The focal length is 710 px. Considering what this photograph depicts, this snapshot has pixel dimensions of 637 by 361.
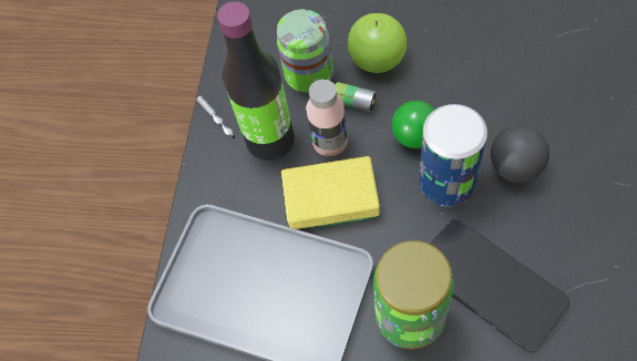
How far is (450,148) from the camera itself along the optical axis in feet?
2.351

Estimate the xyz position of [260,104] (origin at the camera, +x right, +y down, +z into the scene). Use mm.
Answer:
(-61, -81, 765)

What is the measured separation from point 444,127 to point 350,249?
6.94 inches

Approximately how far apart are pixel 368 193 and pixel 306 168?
78 millimetres

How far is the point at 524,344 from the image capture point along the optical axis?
731 millimetres

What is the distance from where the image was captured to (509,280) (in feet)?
2.508

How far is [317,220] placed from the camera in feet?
2.640

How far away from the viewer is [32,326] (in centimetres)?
160.2

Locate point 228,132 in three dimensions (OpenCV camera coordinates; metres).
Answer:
(-0.110, -0.059, 0.887)

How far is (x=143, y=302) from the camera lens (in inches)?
63.09

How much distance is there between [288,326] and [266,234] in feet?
0.366

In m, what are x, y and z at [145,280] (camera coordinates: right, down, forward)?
(-0.384, 0.224, 1.626)

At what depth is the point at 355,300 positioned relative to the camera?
776 mm

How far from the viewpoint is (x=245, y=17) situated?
2.220 feet

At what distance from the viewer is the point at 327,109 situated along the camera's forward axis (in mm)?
786

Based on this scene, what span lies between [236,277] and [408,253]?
8.96 inches

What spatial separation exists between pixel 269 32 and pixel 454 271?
0.411 m
